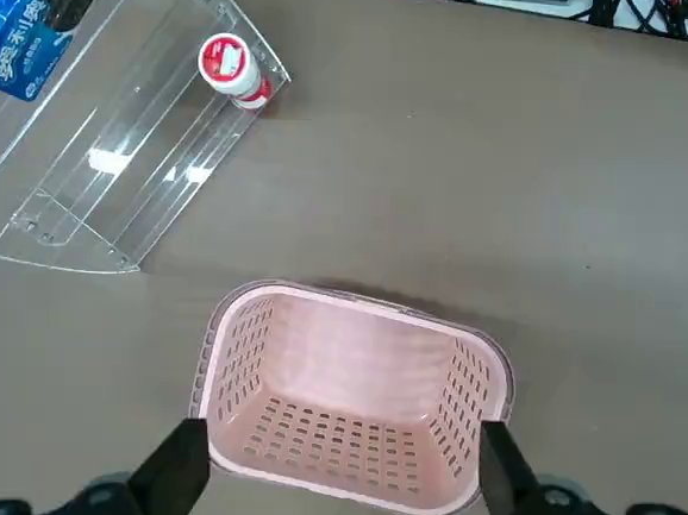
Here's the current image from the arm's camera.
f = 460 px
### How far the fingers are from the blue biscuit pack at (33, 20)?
386 millimeters

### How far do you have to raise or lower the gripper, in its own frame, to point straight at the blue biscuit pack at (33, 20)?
215 millimeters up

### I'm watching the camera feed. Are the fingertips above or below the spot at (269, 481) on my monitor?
above

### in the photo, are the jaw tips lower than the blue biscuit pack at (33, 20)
yes

